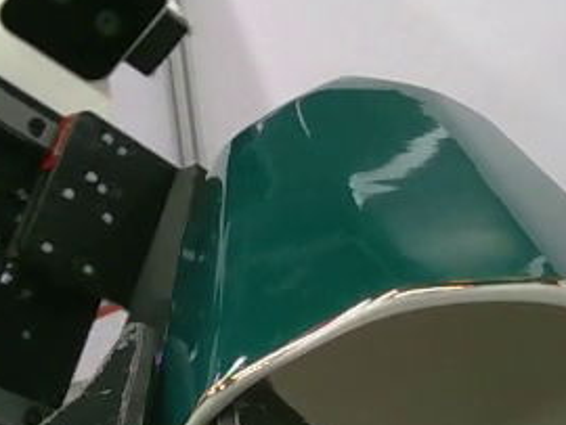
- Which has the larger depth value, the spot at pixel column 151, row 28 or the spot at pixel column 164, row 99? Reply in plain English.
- Of the spot at pixel column 151, row 28 and the spot at pixel column 164, row 99, the one sitting further away is the spot at pixel column 164, row 99.
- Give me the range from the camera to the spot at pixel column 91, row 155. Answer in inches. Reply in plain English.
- The scene depth at the spot at pixel column 91, row 155 is 9.5 in.
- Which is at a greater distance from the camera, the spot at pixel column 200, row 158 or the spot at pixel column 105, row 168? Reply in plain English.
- Ranking the spot at pixel column 200, row 158 and the spot at pixel column 105, row 168 by depth, the farther comes out as the spot at pixel column 200, row 158.
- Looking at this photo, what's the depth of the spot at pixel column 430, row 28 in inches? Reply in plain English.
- From where the picture was taken, the spot at pixel column 430, row 28 is about 33.2 in away.
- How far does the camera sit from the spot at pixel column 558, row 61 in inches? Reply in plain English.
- The spot at pixel column 558, row 61 sits 30.1 in from the camera.
